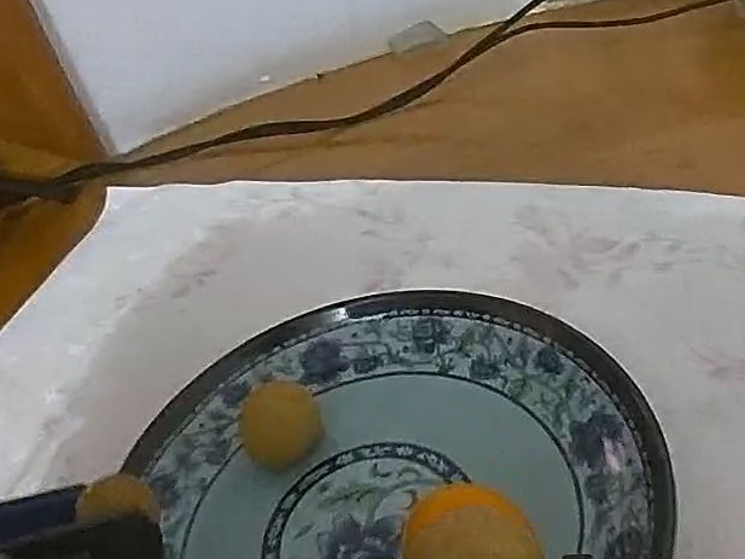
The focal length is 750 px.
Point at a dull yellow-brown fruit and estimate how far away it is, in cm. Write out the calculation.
Pixel: (277, 418)
Edges: (249, 393), (309, 453)
Apparent size = sqrt((309 - 249)^2 + (453 - 393)^2) = 85 px
Actual size ≈ 2.7 cm
Depth = focal length * actual size / apparent size = 750 * 2.7 / 85 = 23.8 cm
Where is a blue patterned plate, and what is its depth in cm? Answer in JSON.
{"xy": [437, 385], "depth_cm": 24.4}
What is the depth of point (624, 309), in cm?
25.8
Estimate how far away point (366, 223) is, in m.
0.328
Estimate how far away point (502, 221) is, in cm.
30.8
